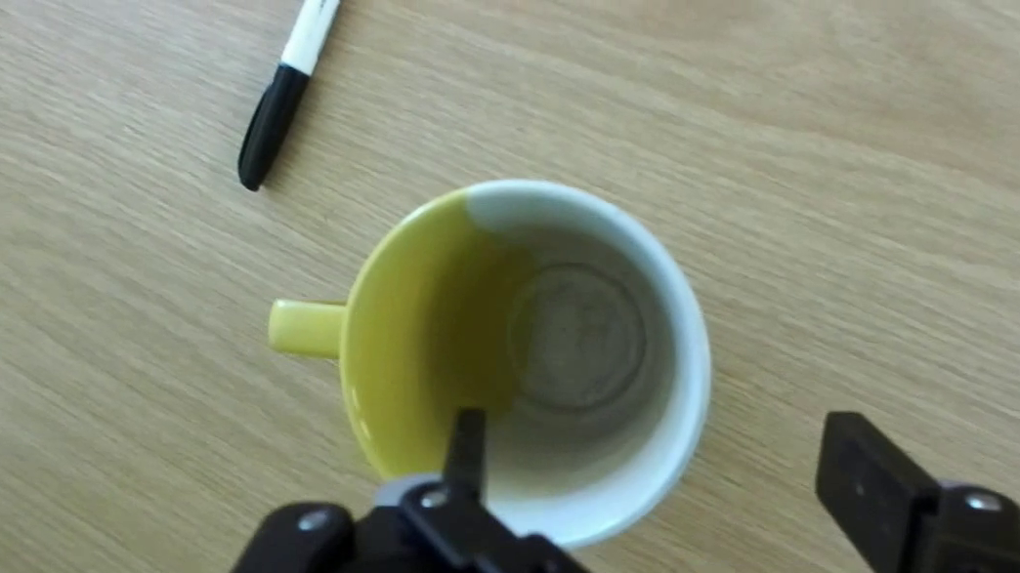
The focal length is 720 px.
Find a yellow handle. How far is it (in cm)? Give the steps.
Pixel: (304, 323)
Edges: (302, 355), (308, 301)
Apparent size = √((308 − 302)² + (355 − 301)²) = 54 px
True size ≈ 1.6 cm
Distance = focal length × true size / apparent size = 720 × 1.6 / 54 = 21.3 cm
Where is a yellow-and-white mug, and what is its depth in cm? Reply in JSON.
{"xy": [521, 313], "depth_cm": 28.5}
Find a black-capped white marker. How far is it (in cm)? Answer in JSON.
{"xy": [281, 96], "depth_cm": 29.3}
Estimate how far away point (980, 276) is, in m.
0.255
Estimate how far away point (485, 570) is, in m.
0.093
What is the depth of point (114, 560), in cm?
35.4
